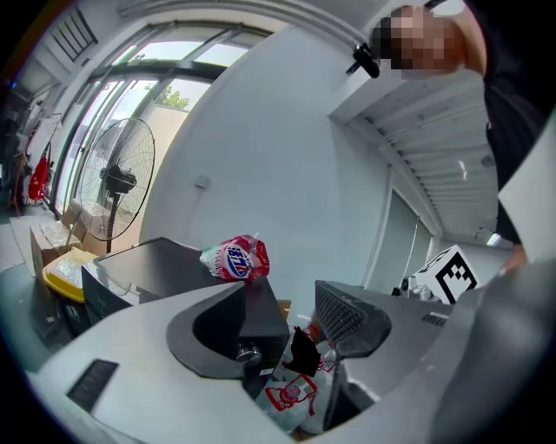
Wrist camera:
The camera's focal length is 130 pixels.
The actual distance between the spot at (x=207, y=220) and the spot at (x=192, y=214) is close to 4.8 inches.
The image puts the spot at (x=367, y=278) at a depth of 55.4 inches.
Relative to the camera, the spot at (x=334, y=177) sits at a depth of 47.2 inches.
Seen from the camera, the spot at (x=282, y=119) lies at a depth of 39.7 inches.
